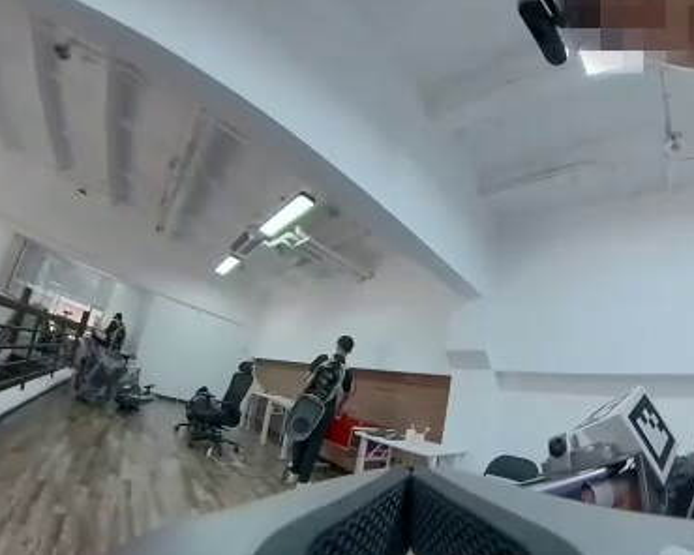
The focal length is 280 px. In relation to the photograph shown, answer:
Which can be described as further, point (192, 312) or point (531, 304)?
point (192, 312)

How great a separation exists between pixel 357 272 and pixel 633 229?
326.4 centimetres

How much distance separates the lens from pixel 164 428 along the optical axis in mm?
3278

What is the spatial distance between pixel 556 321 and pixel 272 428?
4.513m

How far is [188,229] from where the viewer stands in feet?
18.287

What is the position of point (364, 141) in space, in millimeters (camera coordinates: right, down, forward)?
(87, -829, 1696)

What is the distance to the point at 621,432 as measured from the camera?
123 millimetres

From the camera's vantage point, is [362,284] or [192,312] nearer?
[362,284]

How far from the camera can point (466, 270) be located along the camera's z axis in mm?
2170

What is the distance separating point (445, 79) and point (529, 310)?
2024 mm

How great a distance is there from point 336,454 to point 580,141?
4315 mm

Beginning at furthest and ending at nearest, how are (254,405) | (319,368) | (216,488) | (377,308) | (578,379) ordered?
1. (254,405)
2. (377,308)
3. (319,368)
4. (216,488)
5. (578,379)

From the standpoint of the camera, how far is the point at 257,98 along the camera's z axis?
1272mm

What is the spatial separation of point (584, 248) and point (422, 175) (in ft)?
5.003

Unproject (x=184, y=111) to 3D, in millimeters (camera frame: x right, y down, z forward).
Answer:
(-1856, -1894, 2952)

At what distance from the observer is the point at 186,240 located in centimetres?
560.9

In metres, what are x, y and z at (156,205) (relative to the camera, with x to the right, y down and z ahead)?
(-3.512, -1.408, 4.975)

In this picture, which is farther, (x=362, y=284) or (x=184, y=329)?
(x=184, y=329)

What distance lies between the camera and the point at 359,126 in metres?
1.696

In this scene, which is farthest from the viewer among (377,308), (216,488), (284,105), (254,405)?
(254,405)

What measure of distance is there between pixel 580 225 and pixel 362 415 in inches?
123.42

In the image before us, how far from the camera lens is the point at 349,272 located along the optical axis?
13.793ft

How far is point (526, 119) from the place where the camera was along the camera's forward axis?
191.9 cm
